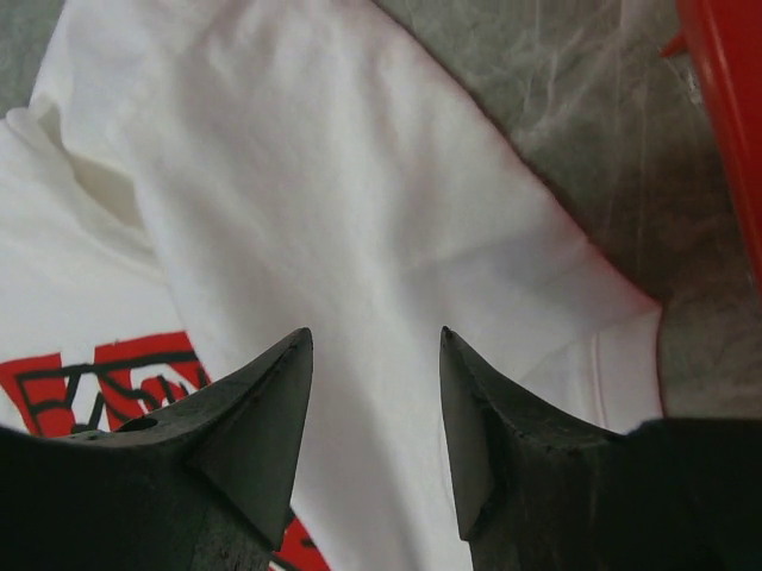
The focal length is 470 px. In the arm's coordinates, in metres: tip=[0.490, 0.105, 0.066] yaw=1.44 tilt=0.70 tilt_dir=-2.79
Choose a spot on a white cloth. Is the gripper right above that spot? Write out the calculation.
White cloth: pixel (311, 179)
Where the gripper would land: (419, 302)
Error right in the image ≈ -0.046 m
Error up in the image ≈ 0.047 m
Image right, in the arm's axes = (cos(yaw), sin(yaw)) = (cos(1.44), sin(1.44)) = (0.130, 0.991)
Image up, in the arm's axes = (-sin(yaw), cos(yaw)) = (-0.991, 0.130)
Move = error right × image right + error up × image up = -0.046 × (0.130, 0.991) + 0.047 × (-0.991, 0.130) = (-0.053, -0.039) m
New position = tip + move = (0.490, 0.105) + (-0.053, -0.039) = (0.437, 0.066) m
Distance to move = √((-0.053)² + (-0.039)²) = 0.066 m
Lined up (within 0.02 m)? 0.066 ≥ 0.02, so no
